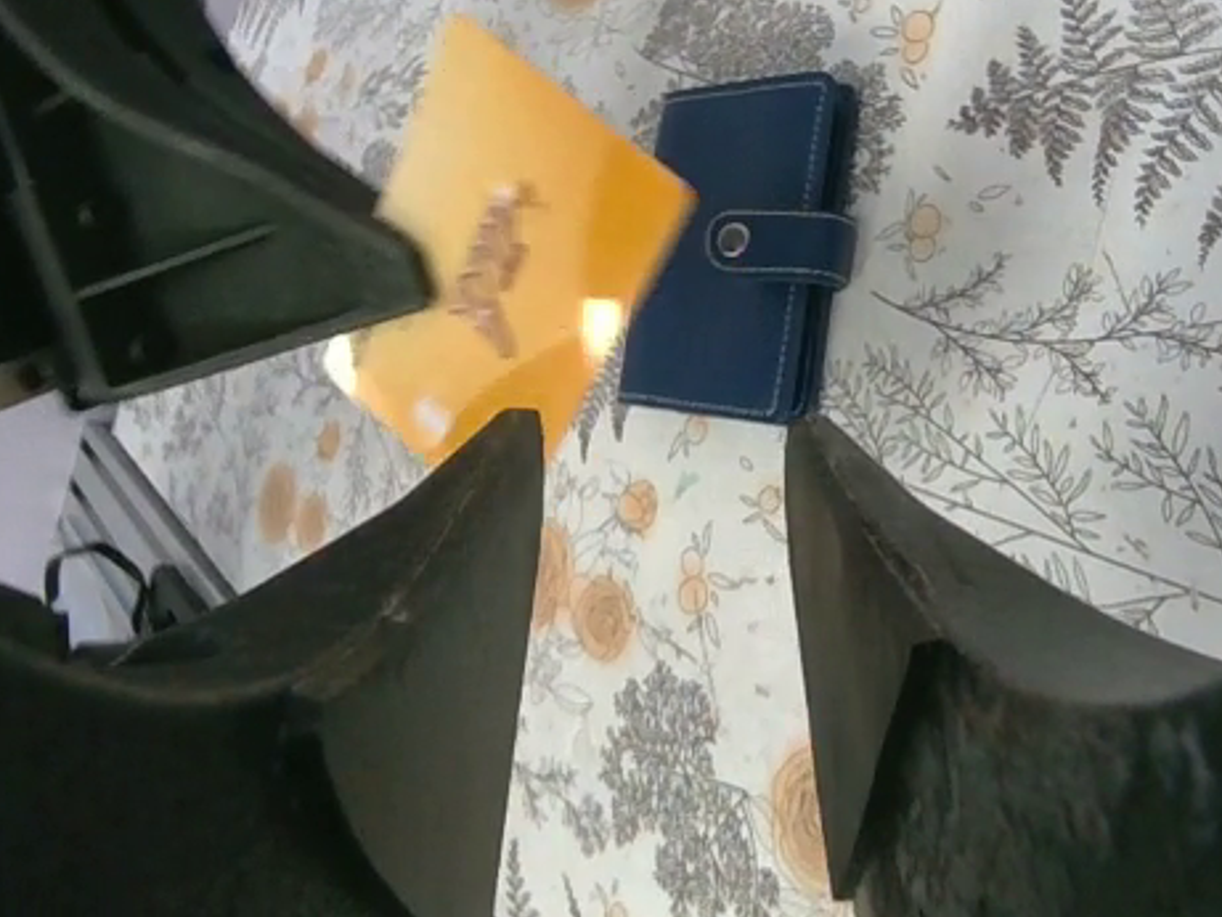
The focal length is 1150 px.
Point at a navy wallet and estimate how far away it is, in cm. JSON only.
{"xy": [754, 136], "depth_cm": 35.0}
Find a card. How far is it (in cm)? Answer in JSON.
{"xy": [536, 205], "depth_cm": 19.4}
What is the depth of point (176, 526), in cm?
65.7
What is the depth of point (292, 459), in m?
0.567
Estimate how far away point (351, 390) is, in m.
0.229
